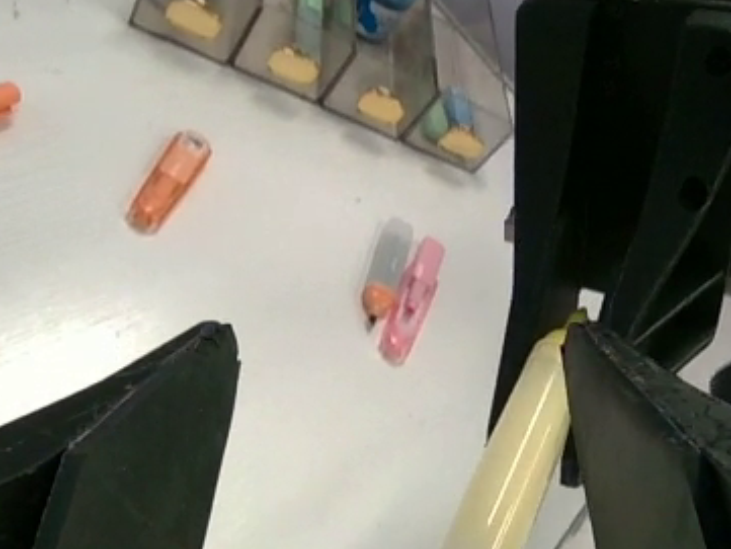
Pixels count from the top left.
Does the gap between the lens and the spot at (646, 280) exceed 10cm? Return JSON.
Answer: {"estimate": true}
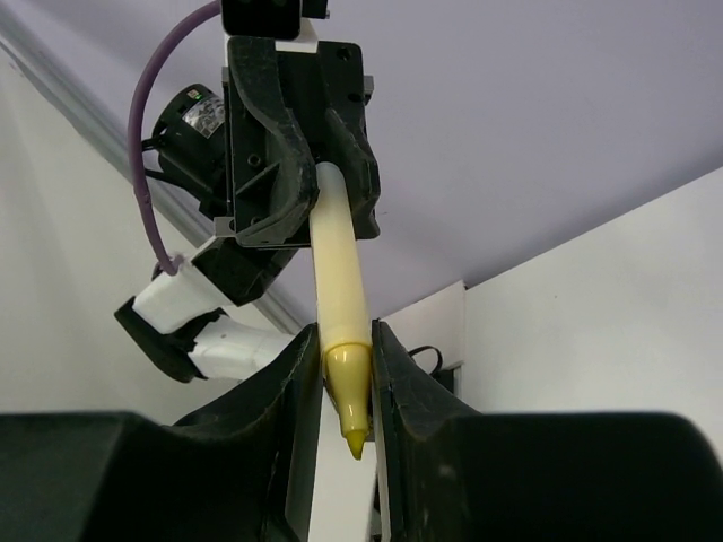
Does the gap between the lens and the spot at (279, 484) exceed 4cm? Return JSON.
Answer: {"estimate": true}
